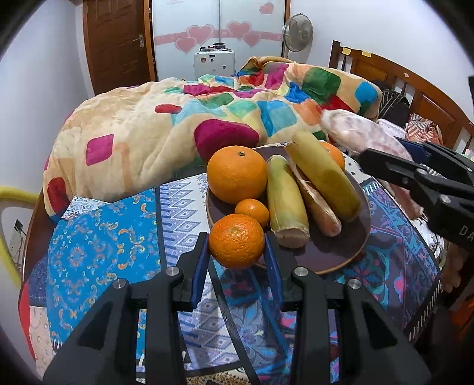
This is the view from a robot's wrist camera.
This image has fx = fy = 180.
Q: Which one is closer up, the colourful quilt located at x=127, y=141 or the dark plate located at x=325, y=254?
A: the dark plate
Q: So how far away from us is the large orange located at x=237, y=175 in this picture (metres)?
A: approximately 0.173m
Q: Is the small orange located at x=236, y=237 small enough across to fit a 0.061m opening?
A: yes
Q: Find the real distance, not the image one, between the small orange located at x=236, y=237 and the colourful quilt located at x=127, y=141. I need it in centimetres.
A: approximately 41.2cm
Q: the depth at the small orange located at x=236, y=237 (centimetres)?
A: approximately 10.3cm
